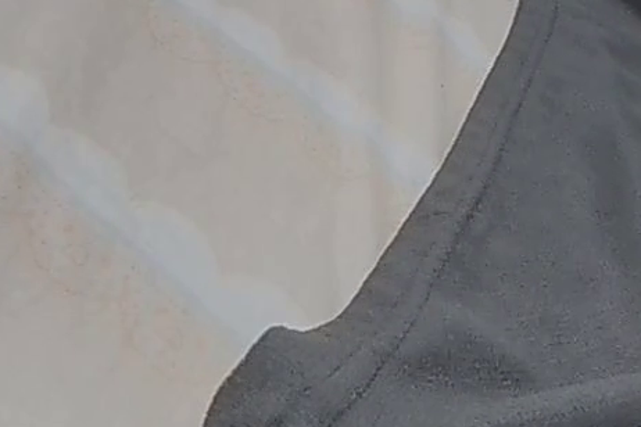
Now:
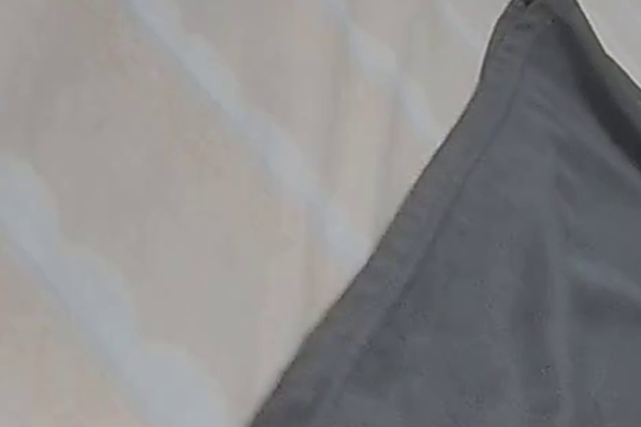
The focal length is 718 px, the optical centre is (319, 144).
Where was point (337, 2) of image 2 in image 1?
out of view
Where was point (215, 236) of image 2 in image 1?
[279, 176]
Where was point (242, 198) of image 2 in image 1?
[300, 141]
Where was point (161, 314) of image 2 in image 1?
[237, 251]
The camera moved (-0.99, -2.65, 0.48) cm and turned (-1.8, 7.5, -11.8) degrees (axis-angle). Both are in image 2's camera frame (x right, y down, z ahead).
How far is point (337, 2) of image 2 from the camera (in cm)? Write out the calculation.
In image 1: out of view, so can't triangulate
Estimated depth ≈ 27.9 cm
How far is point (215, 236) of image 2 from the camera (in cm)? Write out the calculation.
In image 1: (279, 176)
Lens distortion: small
Without the rotation = (279, 176) rotated by (1.8, -7.5, 11.8) degrees = (181, 135)
Shift in y = 135 - 236 = -101 px
Pixels from centre = 135 - 144 = -9 px
Depth = (focal length × move down - pixels from centre × move ahead) / shift = (718 × (-2.65) - (-9) × 0.48) / (-101) = (-1902.7 - (-4.32)) / (-101) = -1898.38 / (-101) = 18.8 cm
